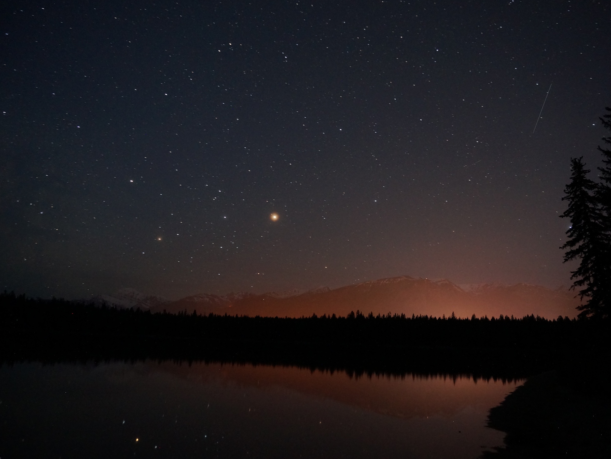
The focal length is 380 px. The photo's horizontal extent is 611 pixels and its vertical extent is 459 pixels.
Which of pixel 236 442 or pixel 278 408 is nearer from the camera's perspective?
pixel 236 442

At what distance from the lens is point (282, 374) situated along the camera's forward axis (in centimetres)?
3585

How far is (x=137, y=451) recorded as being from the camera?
1245cm

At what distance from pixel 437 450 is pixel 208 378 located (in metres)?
22.4

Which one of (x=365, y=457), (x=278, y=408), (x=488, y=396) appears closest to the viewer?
(x=365, y=457)

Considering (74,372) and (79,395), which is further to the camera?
(74,372)

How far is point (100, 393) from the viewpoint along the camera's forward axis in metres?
22.7

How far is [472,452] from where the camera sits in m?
12.3

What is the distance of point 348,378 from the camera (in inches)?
1375

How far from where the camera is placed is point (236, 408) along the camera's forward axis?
1966cm

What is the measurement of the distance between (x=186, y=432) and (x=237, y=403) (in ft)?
20.4

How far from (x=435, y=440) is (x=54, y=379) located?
2616cm

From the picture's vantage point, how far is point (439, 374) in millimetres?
40245

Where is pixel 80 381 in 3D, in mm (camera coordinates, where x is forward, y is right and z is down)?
(27077, -15543, 10575)

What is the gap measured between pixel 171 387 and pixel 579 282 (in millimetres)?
34147

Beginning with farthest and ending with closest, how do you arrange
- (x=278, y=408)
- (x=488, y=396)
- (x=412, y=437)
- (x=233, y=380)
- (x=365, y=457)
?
(x=233, y=380), (x=488, y=396), (x=278, y=408), (x=412, y=437), (x=365, y=457)

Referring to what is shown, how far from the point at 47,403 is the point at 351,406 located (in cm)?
1543

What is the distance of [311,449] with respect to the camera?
13.0 metres

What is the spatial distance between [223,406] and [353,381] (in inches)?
624

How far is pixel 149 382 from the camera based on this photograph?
28.1 metres

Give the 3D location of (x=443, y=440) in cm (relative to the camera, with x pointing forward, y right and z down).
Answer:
(1409, 527, 804)

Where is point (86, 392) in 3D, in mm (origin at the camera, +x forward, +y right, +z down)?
(23044, -12879, 9626)
